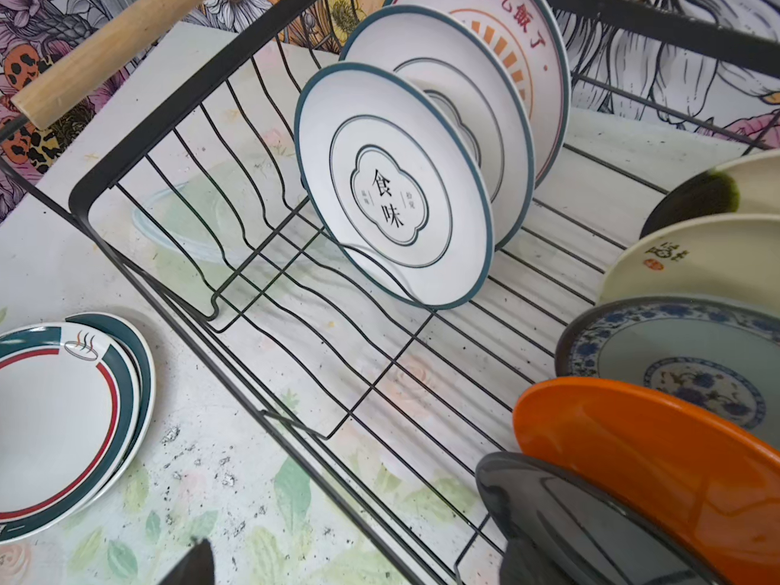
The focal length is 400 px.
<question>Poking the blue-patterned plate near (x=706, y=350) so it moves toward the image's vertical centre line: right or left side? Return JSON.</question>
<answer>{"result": "right"}</answer>
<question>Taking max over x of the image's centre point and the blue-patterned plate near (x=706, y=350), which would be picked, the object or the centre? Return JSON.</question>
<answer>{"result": "the object"}</answer>
